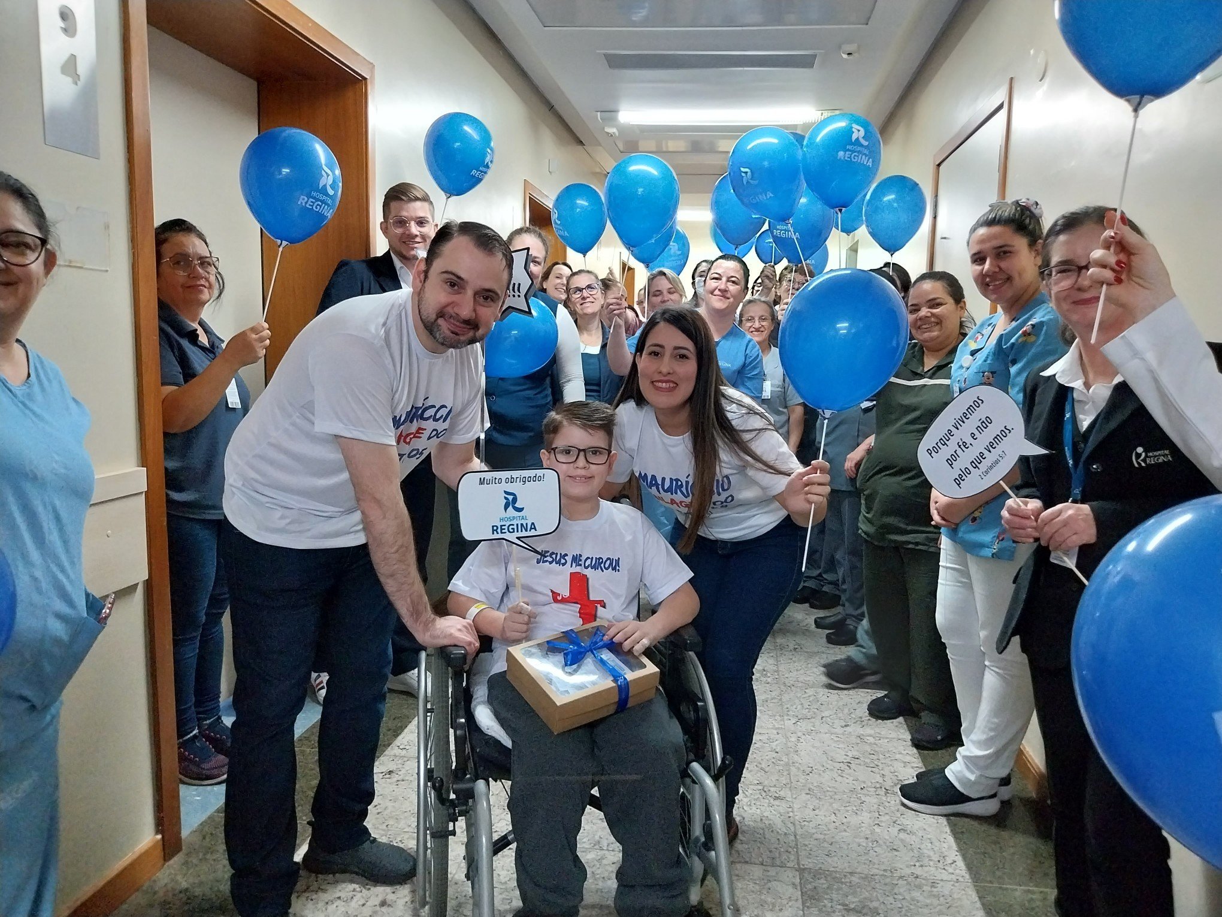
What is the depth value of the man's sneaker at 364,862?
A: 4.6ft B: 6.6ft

B

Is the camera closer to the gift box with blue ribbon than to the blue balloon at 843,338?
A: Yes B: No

A

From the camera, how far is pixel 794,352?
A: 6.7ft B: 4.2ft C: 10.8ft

A

